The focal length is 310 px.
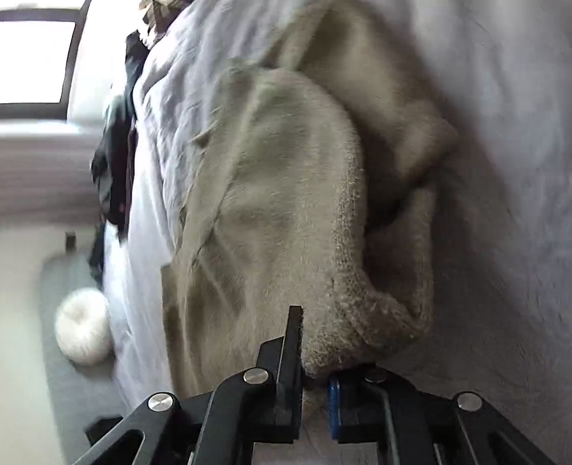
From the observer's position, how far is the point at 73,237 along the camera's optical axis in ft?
6.179

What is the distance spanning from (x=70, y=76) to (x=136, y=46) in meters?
1.068

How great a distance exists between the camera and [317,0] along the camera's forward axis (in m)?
0.173

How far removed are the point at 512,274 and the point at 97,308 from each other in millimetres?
1528

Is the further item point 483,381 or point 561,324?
point 483,381

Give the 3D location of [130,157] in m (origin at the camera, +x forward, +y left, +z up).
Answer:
(0.724, 0.411, 0.195)

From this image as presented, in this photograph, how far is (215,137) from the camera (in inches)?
9.51

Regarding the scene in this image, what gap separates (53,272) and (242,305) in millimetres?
1847

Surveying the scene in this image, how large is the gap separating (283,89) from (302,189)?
6.6 cm

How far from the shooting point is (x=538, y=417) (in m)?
0.080

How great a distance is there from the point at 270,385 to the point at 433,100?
0.439 feet

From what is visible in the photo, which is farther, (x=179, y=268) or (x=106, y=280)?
(x=106, y=280)

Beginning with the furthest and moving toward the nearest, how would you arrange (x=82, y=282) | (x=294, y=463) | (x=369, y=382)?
(x=82, y=282) > (x=294, y=463) > (x=369, y=382)

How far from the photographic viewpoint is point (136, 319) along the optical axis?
0.625 m

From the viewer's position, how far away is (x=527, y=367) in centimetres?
8.7

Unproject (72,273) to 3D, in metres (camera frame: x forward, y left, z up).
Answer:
(1.453, 1.227, -0.228)

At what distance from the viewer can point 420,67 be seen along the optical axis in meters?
0.129

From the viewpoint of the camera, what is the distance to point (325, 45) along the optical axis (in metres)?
0.161

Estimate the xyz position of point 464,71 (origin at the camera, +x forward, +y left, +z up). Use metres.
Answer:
(0.113, -0.082, 0.077)

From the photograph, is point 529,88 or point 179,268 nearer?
point 529,88

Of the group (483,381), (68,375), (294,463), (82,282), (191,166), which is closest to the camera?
(483,381)

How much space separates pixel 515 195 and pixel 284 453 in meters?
0.271

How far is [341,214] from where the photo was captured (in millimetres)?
119
